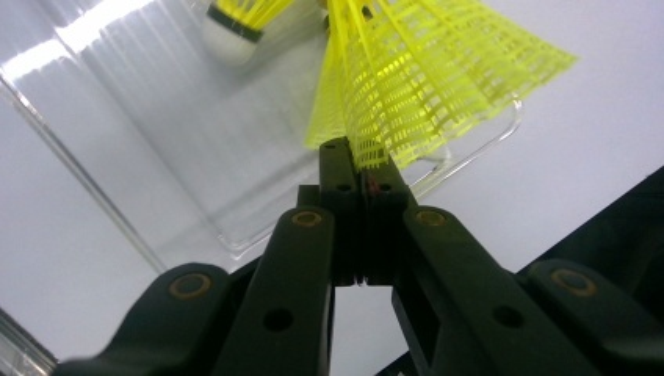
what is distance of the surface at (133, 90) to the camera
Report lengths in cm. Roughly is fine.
18 centimeters
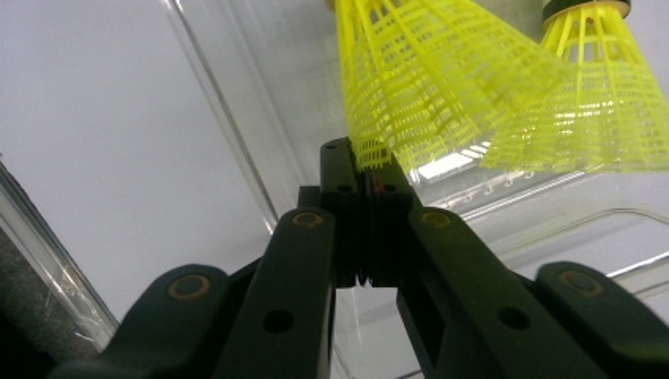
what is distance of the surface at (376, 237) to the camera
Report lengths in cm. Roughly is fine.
9 centimeters
